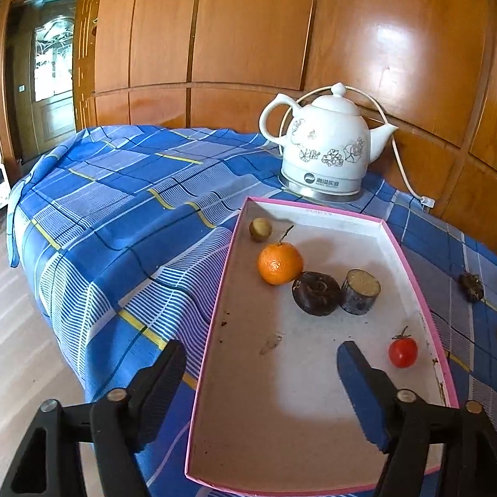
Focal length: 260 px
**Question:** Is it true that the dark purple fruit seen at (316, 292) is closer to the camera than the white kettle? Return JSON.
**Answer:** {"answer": "yes"}

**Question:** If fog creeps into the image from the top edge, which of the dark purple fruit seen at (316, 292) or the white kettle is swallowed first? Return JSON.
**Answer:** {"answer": "the white kettle"}

